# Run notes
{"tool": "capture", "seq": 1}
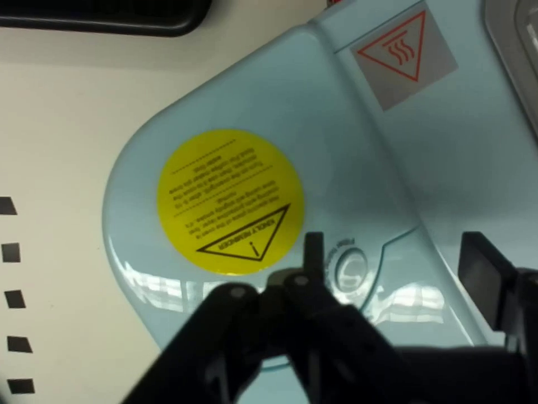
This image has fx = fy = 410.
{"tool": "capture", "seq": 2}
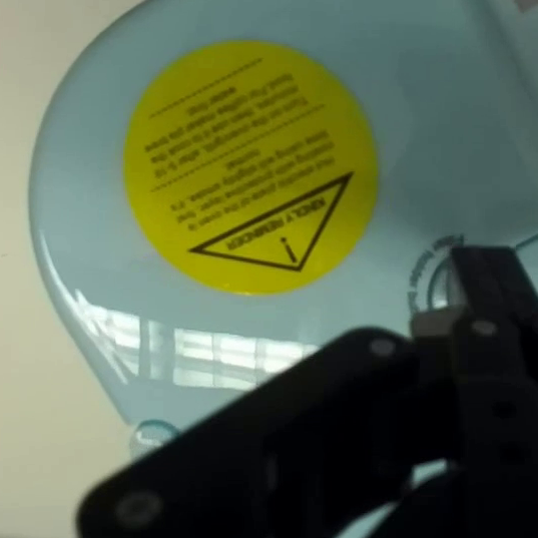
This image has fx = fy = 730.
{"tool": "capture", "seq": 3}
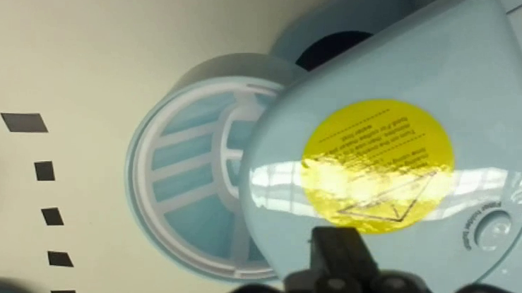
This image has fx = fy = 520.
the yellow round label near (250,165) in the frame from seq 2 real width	64 mm
